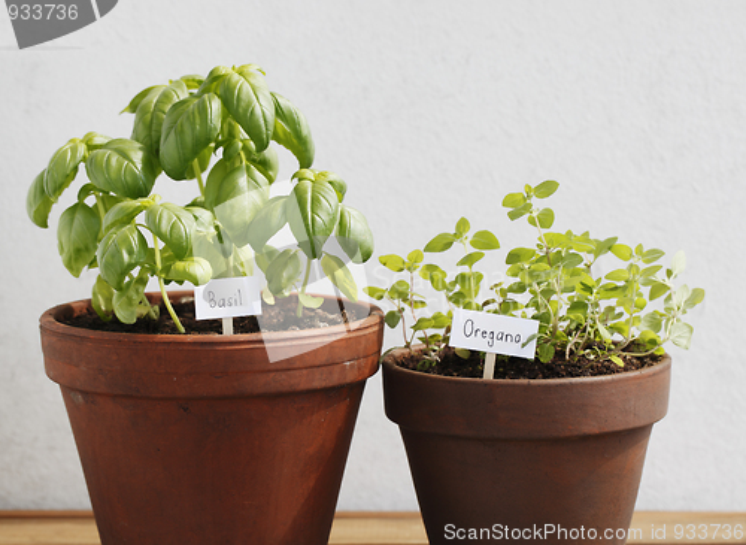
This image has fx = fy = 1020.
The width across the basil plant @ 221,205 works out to 7.4 in.
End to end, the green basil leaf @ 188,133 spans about 2.1 in.
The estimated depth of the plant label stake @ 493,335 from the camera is 23.8 in.
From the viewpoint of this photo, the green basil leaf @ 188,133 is 23.1 in away.
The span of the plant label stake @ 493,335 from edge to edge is 2.0 in.
